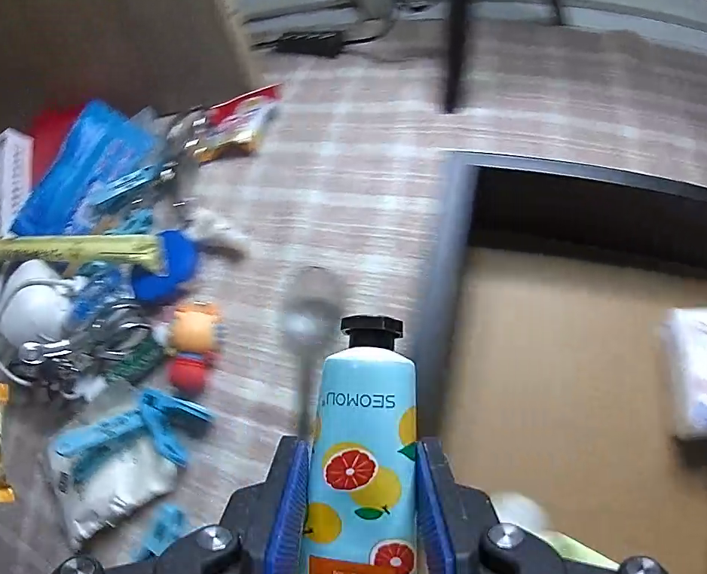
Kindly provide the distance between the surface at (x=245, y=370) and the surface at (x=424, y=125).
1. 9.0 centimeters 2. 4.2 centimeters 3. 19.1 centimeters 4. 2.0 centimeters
3
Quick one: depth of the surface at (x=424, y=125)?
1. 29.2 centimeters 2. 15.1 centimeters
1
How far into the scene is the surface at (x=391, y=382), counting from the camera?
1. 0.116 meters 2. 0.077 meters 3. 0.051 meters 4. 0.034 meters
1
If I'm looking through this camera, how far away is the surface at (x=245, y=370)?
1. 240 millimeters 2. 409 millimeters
1
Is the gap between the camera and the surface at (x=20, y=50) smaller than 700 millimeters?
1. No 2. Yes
2
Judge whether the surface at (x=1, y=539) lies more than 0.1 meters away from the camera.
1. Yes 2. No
1
